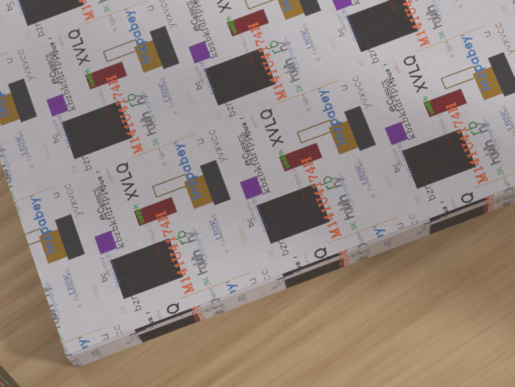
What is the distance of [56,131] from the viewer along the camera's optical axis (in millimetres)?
721

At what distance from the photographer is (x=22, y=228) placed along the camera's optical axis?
28.86 inches

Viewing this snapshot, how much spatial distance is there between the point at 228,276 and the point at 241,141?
0.180ft

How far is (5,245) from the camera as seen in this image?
0.732m

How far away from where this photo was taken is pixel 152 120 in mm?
719

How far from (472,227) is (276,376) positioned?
9.8 cm

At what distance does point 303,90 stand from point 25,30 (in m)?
0.117

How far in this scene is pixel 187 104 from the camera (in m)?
0.720

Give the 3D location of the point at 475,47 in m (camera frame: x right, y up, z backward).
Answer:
(0.086, 0.058, -0.717)

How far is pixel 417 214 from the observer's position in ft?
2.297

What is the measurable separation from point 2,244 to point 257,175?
0.358 feet

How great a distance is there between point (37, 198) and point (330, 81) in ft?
0.409

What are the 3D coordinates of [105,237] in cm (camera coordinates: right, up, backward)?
(-6.0, -1.7, -70.7)

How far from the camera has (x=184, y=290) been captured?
69.9cm

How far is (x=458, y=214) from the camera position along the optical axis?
706mm

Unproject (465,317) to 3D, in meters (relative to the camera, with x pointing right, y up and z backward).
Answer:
(0.081, -0.048, -0.709)

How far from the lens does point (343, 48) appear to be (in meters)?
0.722

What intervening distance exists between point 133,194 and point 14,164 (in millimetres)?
50
